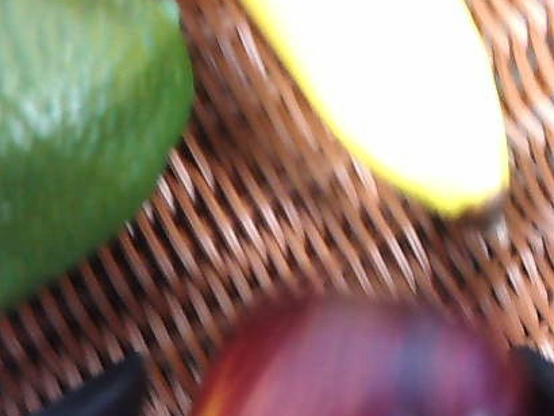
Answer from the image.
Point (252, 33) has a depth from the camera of 15.0cm.
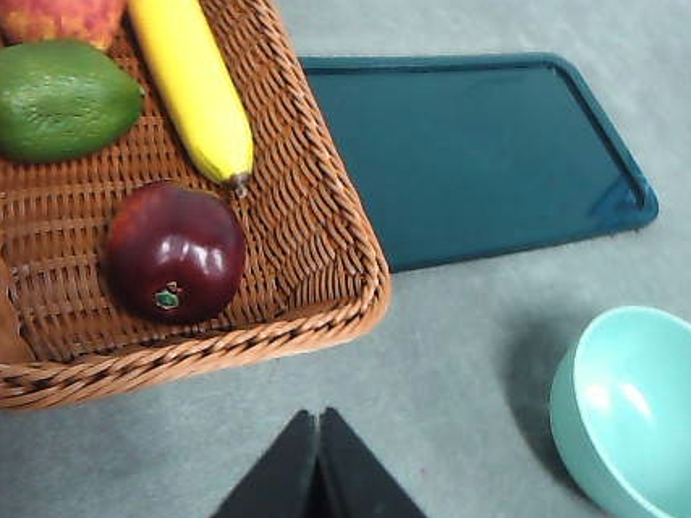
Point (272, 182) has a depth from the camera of 39.6cm.
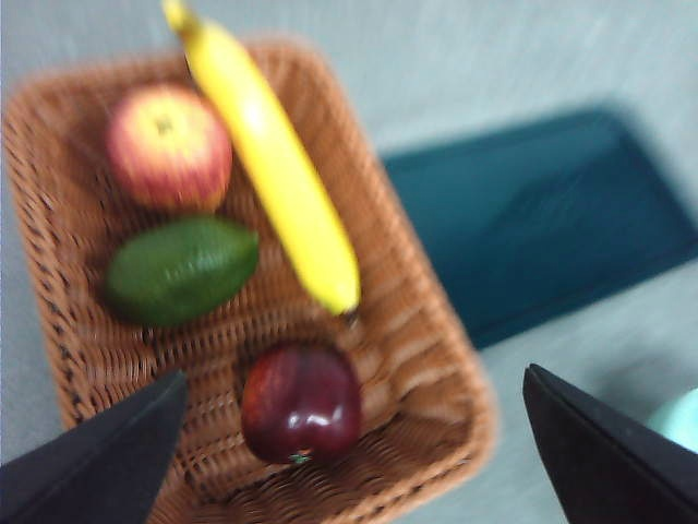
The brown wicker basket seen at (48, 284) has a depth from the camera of 24.7cm.
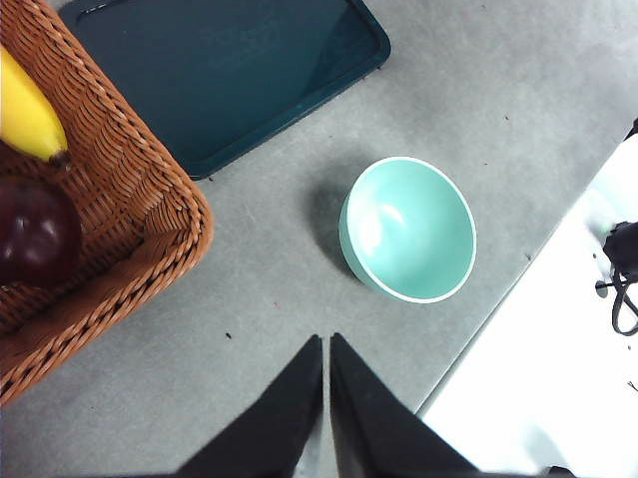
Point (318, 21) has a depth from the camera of 43.9cm.
